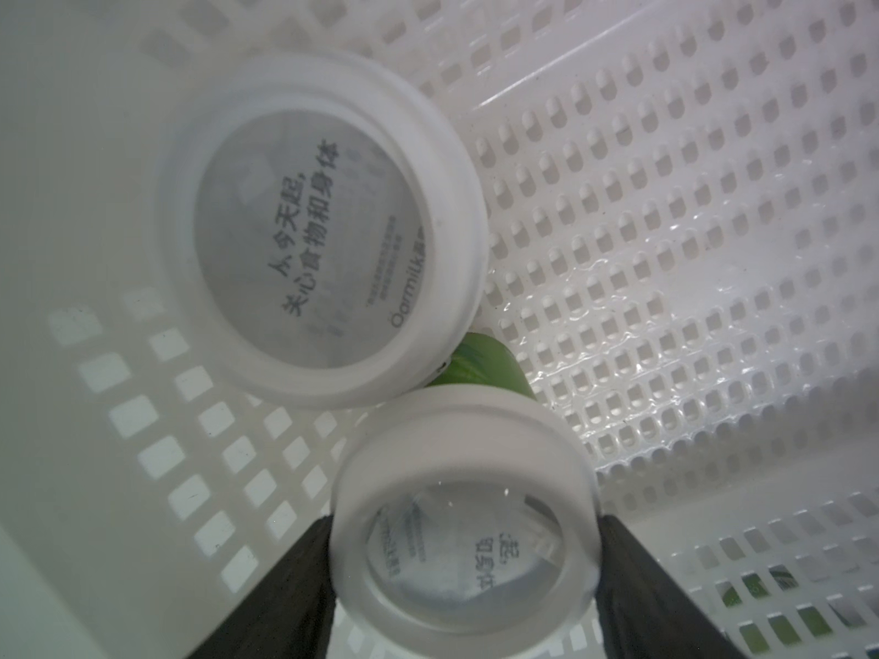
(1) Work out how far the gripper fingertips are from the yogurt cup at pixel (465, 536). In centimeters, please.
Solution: around 1.2 centimeters
